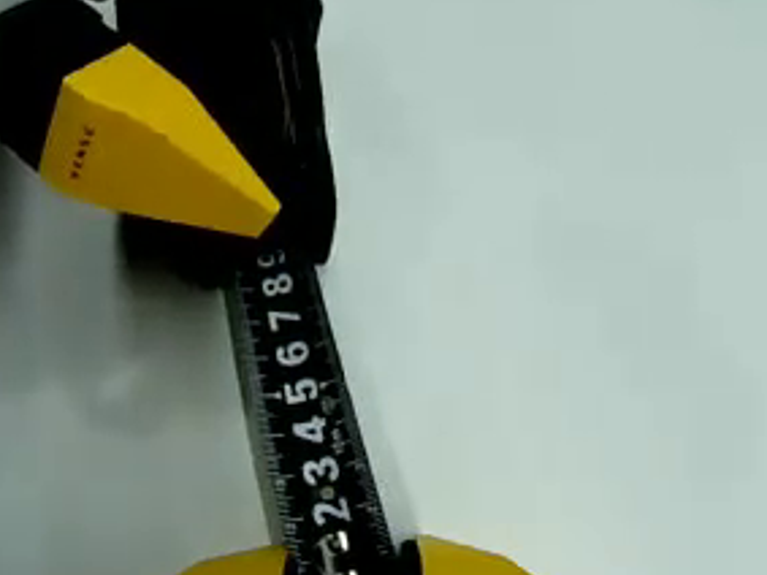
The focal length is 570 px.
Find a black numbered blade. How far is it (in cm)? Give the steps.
Location: (304, 429)
Endpoints: (256, 446), (355, 418)
Span in the image = √((355 - 256)² + (446 - 418)²) = 103 px
Real span ≈ 2.2 cm
Depth = focal length · real span / span in the image = 570 · 2.2 / 103 = 12.2 cm
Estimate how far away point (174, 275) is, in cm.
16.7
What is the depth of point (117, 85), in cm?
10.6
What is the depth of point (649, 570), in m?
0.115
